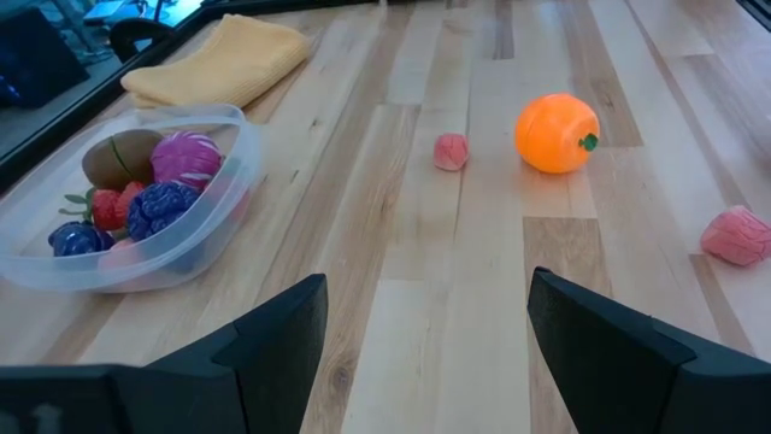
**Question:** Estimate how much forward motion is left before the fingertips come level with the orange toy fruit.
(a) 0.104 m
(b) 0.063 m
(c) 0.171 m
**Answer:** c

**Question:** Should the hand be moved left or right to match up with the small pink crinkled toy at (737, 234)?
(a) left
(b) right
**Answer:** b

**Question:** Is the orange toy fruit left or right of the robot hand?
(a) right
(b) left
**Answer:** a

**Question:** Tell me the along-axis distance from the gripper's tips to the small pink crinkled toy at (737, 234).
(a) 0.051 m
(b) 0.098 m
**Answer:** b

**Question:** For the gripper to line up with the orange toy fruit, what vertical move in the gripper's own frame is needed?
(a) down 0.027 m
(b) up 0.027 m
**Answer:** b

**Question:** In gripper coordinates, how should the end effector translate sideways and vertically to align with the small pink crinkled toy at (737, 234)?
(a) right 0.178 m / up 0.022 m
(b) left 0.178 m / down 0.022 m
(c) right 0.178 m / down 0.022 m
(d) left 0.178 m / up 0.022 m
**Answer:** c

